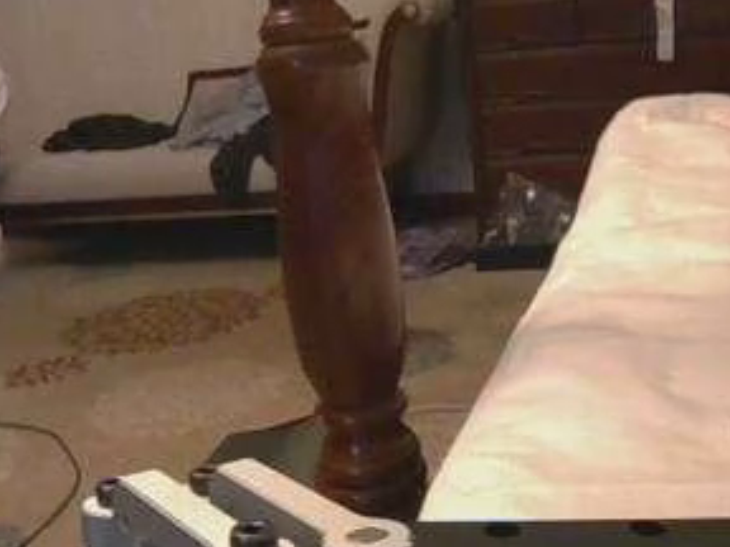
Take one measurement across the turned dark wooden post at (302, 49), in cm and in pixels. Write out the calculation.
True size ≈ 7.5 cm
Opposite edges: (261, 56), (356, 41)
Size in the image = √((356 - 261)² + (56 - 41)²) = 96 px
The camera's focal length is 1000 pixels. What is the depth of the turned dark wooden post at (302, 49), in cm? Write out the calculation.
Distance from the camera = focal length · true size / size in the image = 1000 · 7.5 / 96 = 78.1 cm
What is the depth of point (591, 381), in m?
0.601
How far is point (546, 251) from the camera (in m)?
3.193
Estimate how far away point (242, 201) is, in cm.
329.3
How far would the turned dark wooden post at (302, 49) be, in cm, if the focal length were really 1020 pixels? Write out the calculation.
Distance from the camera = focal length · true size / size in the image = 1020 · 7.5 / 96 = 79.7 cm
